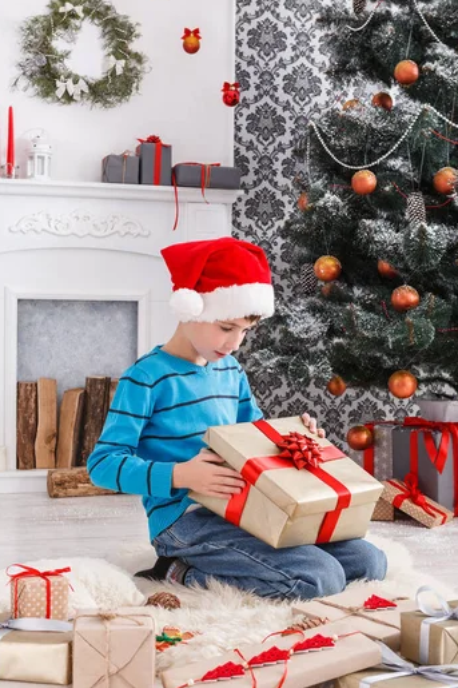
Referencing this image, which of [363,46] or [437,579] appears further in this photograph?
[363,46]

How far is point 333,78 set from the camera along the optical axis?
159 inches

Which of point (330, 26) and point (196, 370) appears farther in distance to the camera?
point (330, 26)

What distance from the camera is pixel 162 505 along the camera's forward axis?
2.32 meters

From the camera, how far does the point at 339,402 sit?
4.76 meters

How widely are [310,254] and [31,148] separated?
128cm

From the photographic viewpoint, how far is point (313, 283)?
409 centimetres

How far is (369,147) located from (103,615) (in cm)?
257

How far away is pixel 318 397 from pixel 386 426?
96cm

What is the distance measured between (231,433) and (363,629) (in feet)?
1.80

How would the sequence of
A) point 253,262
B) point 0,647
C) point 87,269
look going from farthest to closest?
1. point 87,269
2. point 253,262
3. point 0,647

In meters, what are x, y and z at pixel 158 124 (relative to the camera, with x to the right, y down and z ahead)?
(-0.32, -0.97, 4.32)

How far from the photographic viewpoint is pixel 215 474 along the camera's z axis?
6.88 ft

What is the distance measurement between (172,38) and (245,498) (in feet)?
9.27

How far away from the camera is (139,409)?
7.37 feet

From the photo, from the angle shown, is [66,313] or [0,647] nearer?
[0,647]

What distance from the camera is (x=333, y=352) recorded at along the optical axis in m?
3.70

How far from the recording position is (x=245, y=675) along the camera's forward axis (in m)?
1.57

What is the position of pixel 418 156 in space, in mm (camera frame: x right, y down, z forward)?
(722, -712, 3701)

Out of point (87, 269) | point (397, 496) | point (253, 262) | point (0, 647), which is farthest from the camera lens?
point (87, 269)

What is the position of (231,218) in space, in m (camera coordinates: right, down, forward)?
(0.01, -0.59, 4.59)

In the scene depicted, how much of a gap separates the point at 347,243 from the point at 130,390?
187cm

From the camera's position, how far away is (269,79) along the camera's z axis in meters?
4.72
